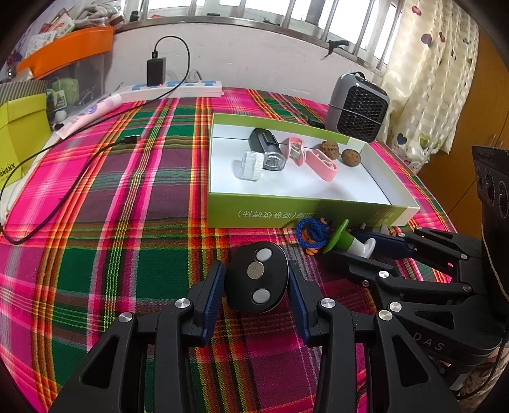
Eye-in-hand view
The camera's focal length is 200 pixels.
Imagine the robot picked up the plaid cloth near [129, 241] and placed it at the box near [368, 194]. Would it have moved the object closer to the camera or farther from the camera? farther
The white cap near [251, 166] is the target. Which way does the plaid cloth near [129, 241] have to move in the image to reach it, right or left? right
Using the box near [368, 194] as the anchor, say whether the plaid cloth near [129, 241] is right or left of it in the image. left
